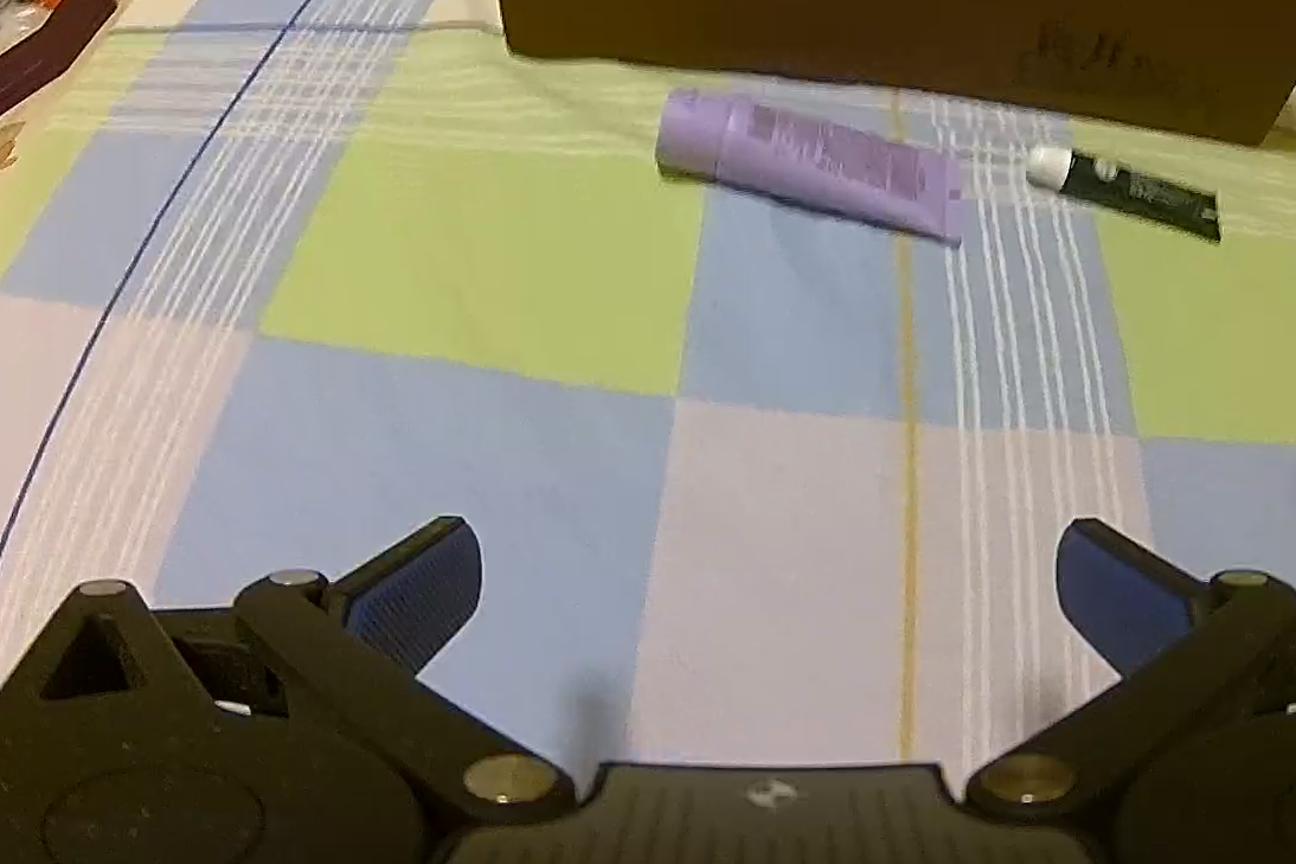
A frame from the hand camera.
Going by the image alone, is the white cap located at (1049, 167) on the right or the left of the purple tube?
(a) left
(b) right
b
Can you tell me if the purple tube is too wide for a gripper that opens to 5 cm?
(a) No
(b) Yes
a
